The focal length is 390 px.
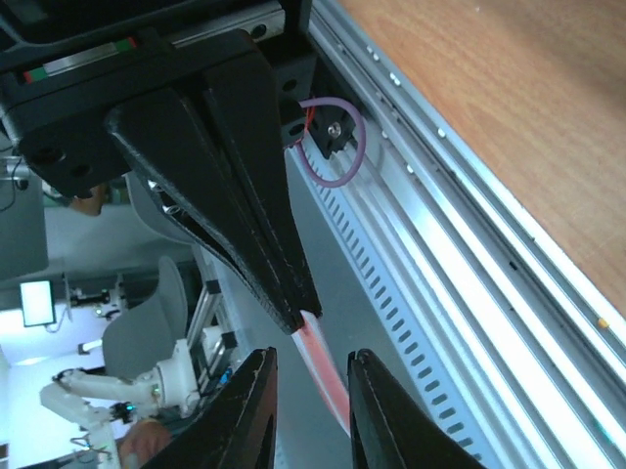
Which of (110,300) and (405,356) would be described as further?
(110,300)

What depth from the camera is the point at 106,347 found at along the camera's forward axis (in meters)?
1.48

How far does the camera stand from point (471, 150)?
264 mm

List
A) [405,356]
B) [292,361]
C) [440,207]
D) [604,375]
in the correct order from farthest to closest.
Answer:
1. [292,361]
2. [405,356]
3. [440,207]
4. [604,375]

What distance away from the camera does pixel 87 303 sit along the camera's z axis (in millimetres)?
3253

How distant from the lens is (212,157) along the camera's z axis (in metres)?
0.11

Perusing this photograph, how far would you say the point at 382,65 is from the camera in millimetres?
331

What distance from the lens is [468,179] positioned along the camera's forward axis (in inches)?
10.62

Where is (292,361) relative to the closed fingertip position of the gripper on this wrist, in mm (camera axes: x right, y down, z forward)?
(-24, 141, 425)

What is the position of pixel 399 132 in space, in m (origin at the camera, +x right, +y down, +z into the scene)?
(0.074, -0.083, 0.320)

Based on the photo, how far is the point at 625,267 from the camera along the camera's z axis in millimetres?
194

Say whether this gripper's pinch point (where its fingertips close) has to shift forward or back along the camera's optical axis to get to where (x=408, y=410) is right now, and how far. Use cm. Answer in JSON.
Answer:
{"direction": "back", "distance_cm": 3.2}

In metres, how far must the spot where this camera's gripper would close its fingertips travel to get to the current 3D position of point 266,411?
0.02

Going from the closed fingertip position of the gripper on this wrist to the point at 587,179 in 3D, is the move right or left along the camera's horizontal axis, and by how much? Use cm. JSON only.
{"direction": "right", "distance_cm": 14.8}

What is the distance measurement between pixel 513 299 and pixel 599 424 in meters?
0.08

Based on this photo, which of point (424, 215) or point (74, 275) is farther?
point (74, 275)

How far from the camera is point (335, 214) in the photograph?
406 millimetres

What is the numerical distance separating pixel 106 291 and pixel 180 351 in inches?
109.13

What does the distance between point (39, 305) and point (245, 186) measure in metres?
3.78

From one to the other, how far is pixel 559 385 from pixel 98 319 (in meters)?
3.72

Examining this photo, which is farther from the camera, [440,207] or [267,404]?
[440,207]

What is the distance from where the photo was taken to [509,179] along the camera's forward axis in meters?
0.24

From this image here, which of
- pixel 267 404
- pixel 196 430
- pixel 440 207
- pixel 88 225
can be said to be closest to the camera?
pixel 196 430

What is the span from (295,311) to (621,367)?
7.91 inches

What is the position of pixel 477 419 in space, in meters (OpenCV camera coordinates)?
(0.120, 0.135, 0.273)

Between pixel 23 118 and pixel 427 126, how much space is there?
0.869ft

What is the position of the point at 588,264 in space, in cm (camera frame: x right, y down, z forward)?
(15.2, 1.8, 20.8)
